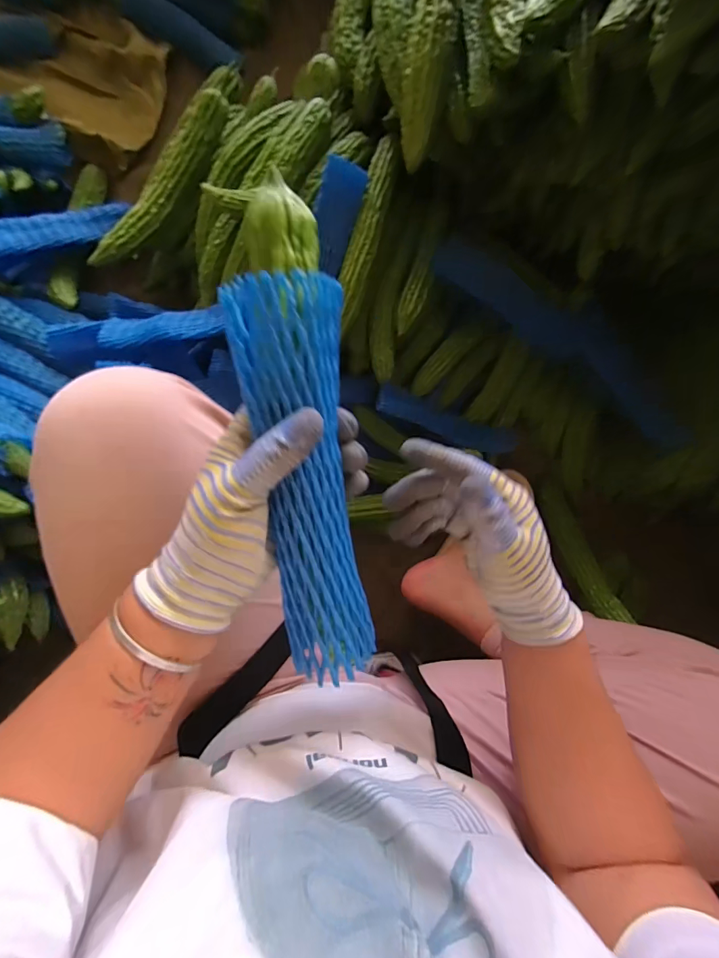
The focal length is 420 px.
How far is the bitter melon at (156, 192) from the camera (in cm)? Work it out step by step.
Endpoints: (216, 88), (100, 266)
Actual size ≈ 29.6 cm
Size in the image = √((216 − 100)² + (266 − 88)²) = 212 px
Distance = focal length × actual size ÷ size in the image = 420 × 29.6 ÷ 212 = 58.6 cm
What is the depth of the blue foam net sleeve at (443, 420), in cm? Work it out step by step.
Endpoints: (377, 396), (511, 450)
Actual size ≈ 22.2 cm
Size in the image = √((511 − 377)² + (450 − 396)²) = 144 px
Distance = focal length × actual size ÷ size in the image = 420 × 22.2 ÷ 144 = 64.8 cm
